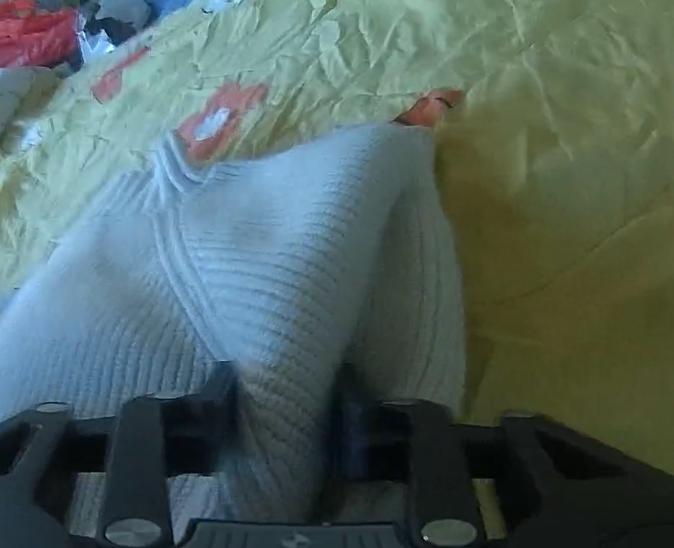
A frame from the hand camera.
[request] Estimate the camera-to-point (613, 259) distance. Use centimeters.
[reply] 17
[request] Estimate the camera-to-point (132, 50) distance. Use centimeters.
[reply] 68
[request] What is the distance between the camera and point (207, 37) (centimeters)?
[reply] 51
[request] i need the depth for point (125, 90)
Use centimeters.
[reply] 55
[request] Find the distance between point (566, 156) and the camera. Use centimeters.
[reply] 20
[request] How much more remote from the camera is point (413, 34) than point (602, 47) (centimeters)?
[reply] 9
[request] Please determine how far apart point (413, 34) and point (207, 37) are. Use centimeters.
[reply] 28
